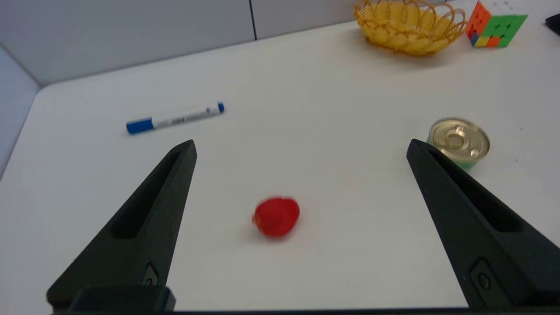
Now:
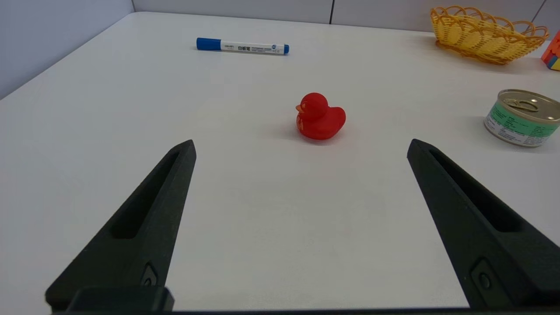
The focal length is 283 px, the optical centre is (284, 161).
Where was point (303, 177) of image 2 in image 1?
[278, 290]
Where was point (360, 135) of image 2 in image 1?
[316, 213]
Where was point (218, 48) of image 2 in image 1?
[152, 127]
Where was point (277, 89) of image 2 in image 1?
[226, 171]
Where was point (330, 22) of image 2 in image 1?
[255, 38]
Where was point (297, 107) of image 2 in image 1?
[253, 218]
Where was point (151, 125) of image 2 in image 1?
hidden
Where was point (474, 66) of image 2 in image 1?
[406, 65]
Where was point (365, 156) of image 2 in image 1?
[325, 242]
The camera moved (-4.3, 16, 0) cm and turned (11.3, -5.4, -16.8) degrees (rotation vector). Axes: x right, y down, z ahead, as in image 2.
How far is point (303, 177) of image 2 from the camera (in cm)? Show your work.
Same point in image 1: (278, 290)
Lens distortion: small
Corrected for the turn = (278, 290) rotated by (-11.3, 5.4, 16.8) degrees = (255, 359)
Shift in y = 359 − 177 = 182 px
Pixels from centre = 359 − 161 = 198 px
Depth = (focal length × move down − pixels from centre × move ahead) ÷ shift = (283 × 16 − 198 × 0) ÷ 182 = (4528 − 0) ÷ 182 = 4528 ÷ 182 = 24.9 cm
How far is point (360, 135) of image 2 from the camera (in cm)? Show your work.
Same point in image 1: (316, 213)
Lens distortion: small
Corrected for the turn = (316, 213) rotated by (-11.3, 5.4, 16.8) degrees = (320, 286)
Shift in y = 286 − 135 = 151 px
Pixels from centre = 286 − 161 = 125 px
Depth = (focal length × move down − pixels from centre × move ahead) ÷ shift = (283 × 16 − 125 × 0) ÷ 151 = (4528 − 0) ÷ 151 = 4528 ÷ 151 = 30.0 cm
